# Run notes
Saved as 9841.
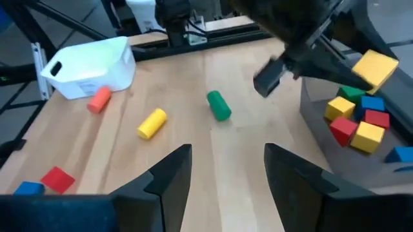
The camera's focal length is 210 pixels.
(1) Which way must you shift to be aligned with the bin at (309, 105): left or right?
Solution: right
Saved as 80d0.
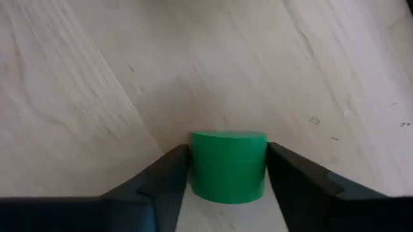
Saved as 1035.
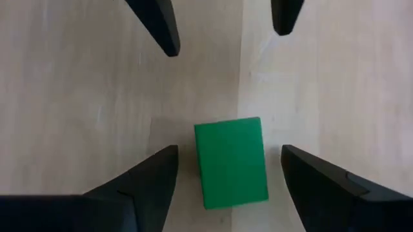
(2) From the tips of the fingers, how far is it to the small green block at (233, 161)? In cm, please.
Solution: 1.9
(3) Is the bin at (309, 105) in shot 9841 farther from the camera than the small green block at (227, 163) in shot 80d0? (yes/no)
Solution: yes
